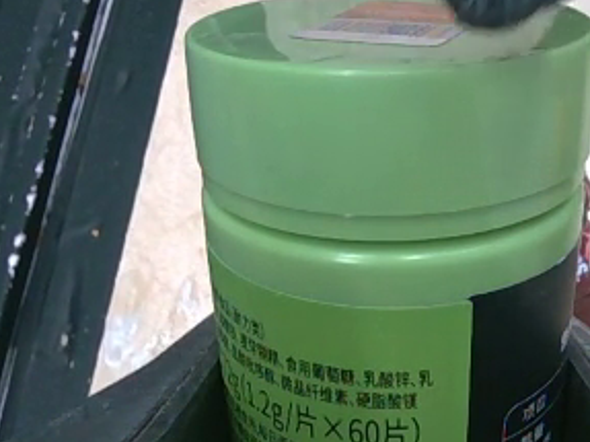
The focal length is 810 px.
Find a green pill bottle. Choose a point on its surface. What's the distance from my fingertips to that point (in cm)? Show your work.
Where the fingertips would meet: at (397, 321), depth ≈ 14.9 cm
Green pill bottle: at (391, 151), depth ≈ 7.9 cm
Forward = object depth - fingertip depth = 7.9 - 14.9 = -7.0 cm
Right of the fingertips ≈ 0.0 cm
Down from the fingertips ≈ -2.5 cm
Straight-line distance = √(forward² + right² + down²) = √((-7.0)² + 0.0² + (-2.5)²) = 7.4 cm
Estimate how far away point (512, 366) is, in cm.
9.5
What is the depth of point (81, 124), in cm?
34.0
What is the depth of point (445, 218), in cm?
8.3
